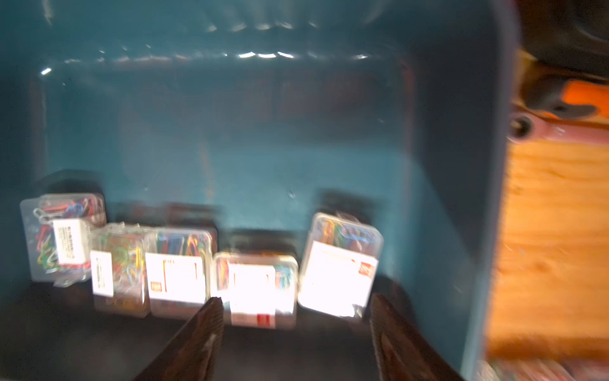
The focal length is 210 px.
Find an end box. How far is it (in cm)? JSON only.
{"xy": [339, 264], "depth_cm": 16.5}
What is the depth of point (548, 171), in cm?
16.7
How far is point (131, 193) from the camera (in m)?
0.20
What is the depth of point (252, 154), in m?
0.18
